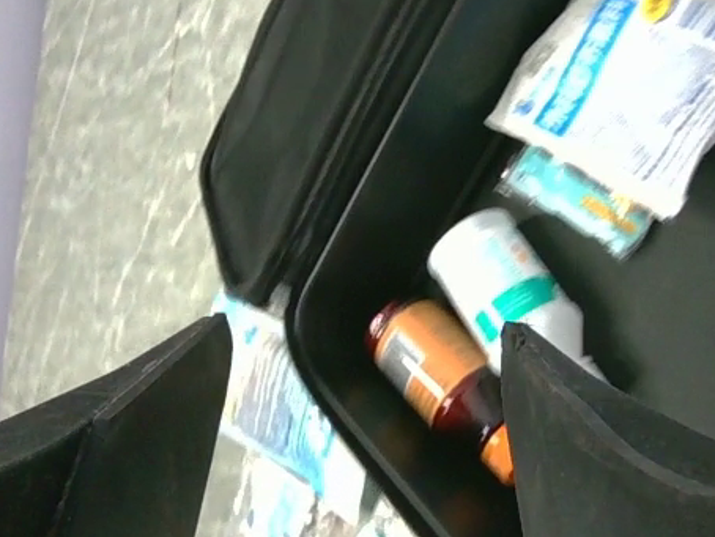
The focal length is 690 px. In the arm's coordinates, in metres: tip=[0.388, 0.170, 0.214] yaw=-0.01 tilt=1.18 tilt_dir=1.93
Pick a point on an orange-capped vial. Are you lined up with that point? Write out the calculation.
Orange-capped vial: at (427, 353)
Going straight down, the gripper lands at: (667, 349)
Error right in the image ~ -0.098 m
Error up in the image ~ -0.002 m
Image right, in the arm's axes = (cos(yaw), sin(yaw)) = (cos(-0.01), sin(-0.01)) = (1.000, -0.010)
Image up, in the arm's axes = (-sin(yaw), cos(yaw)) = (0.010, 1.000)
Move = error right * image right + error up * image up = -0.098 * (1.000, -0.010) + (-0.002) * (0.010, 1.000) = (-0.098, -0.001) m
Target = tip + move = (0.388, 0.170) + (-0.098, -0.001) = (0.290, 0.169) m
Distance to move = sqrt((-0.098)**2 + (-0.001)**2) = 0.098 m
Lined up (within 0.02 m)? 0.098 >= 0.02, so no
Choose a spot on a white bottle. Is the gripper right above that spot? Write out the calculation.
White bottle: at (498, 282)
Going straight down, the gripper lands at: (667, 349)
Error right in the image ~ -0.056 m
Error up in the image ~ 0.028 m
Image right, in the arm's axes = (cos(yaw), sin(yaw)) = (cos(-0.01), sin(-0.01)) = (1.000, -0.010)
Image up, in the arm's axes = (-sin(yaw), cos(yaw)) = (0.010, 1.000)
Move = error right * image right + error up * image up = -0.056 * (1.000, -0.010) + 0.028 * (0.010, 1.000) = (-0.056, 0.029) m
Target = tip + move = (0.388, 0.170) + (-0.056, 0.029) = (0.332, 0.199) m
Distance to move = sqrt((-0.056)**2 + 0.029**2) = 0.063 m
Lined up (within 0.02 m)? 0.063 >= 0.02, so no
